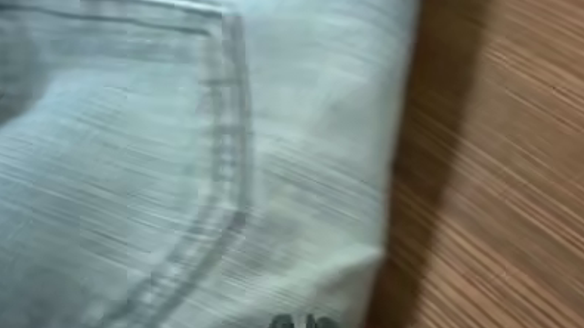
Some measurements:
Find the stitched back pocket. Give the pixel, then the depth in mm. Answer "NOT_FOUND" if you can't see it.

(65, 164), 178 millimeters

